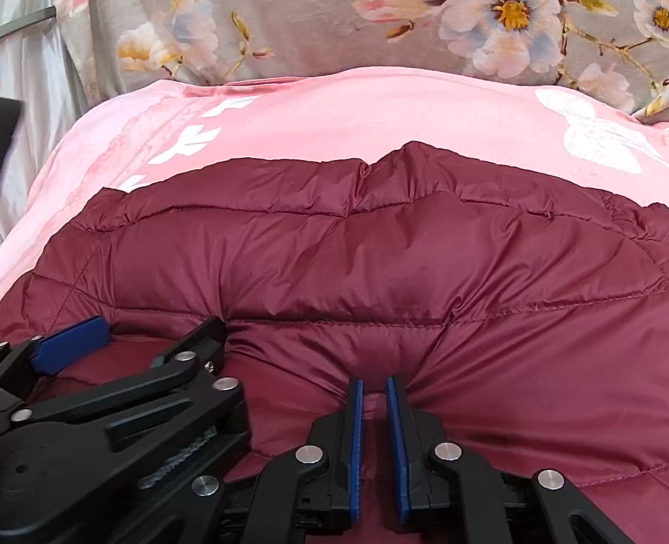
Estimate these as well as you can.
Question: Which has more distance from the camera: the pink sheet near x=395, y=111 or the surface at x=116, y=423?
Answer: The pink sheet near x=395, y=111.

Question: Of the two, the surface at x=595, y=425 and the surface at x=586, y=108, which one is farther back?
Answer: The surface at x=586, y=108.

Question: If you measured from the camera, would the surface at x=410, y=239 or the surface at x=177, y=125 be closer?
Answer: The surface at x=410, y=239.

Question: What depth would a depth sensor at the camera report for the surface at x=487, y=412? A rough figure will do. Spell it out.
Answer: Nine centimetres.

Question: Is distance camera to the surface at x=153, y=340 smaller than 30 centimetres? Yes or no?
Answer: Yes.

